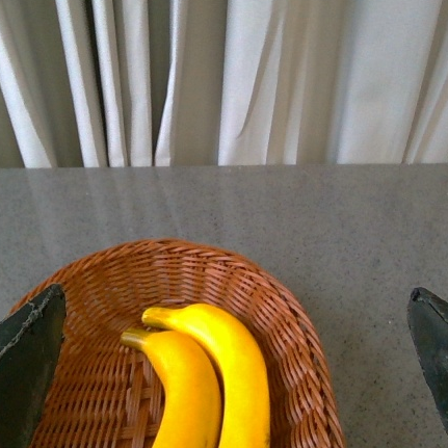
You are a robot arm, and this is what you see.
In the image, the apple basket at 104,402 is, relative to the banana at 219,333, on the left.
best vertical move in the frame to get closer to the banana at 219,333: down
